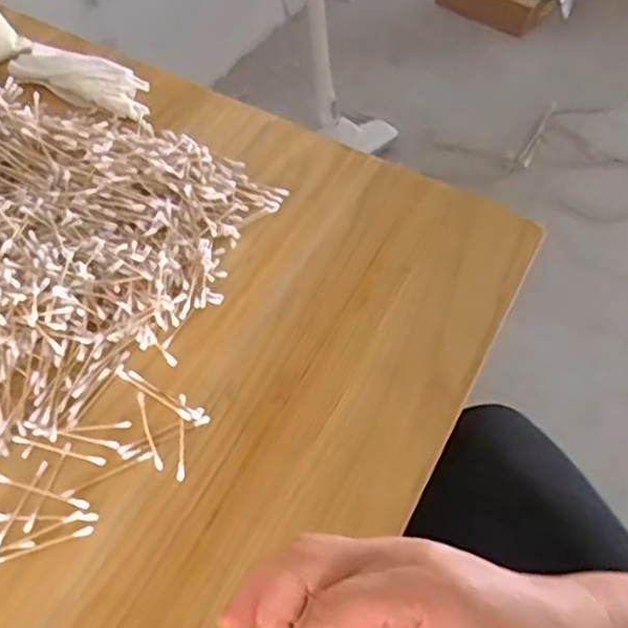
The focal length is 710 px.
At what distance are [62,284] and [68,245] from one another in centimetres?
5.8

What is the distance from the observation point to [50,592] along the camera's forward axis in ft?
1.46

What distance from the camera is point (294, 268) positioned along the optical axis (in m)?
0.66

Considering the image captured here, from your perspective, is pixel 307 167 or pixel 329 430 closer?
pixel 329 430

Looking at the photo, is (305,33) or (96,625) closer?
(96,625)

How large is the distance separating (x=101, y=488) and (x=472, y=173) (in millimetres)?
1329

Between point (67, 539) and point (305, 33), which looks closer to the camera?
point (67, 539)

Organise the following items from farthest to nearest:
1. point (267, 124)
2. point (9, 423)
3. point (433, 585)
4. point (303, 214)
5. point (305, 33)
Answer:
point (305, 33) → point (267, 124) → point (303, 214) → point (9, 423) → point (433, 585)

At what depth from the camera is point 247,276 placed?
64.1 centimetres

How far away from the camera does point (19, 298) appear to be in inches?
21.13

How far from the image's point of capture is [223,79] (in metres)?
1.61

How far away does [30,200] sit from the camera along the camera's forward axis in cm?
63.0

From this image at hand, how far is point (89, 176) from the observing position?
2.207 feet

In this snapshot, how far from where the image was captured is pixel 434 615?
0.905 ft

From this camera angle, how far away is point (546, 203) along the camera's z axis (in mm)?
1648

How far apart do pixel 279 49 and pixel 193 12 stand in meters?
0.21

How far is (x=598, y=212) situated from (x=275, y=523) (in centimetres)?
137.2

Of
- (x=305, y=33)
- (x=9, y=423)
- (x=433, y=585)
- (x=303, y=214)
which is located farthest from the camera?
(x=305, y=33)

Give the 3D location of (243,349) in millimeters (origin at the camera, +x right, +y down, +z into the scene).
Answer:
(-61, 30, 597)

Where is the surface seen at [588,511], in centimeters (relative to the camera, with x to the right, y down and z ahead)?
(20.7, 15.2, 58.5)

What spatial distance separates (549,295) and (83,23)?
3.367 ft

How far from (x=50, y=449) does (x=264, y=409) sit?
0.17m

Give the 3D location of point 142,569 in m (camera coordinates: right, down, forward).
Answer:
(-0.116, 0.173, 0.466)
